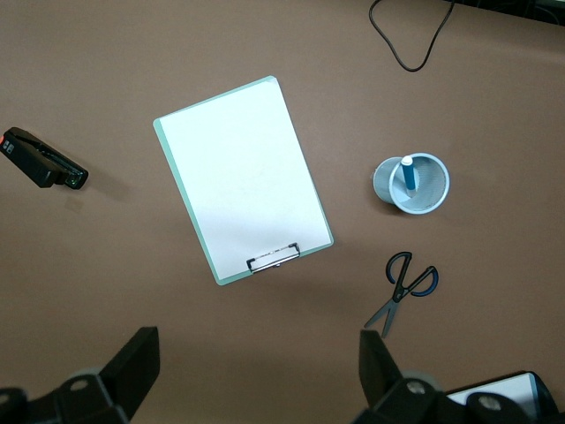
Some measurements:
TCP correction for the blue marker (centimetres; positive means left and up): [-18.5, 9.3]
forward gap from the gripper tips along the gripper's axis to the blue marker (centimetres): 32.2
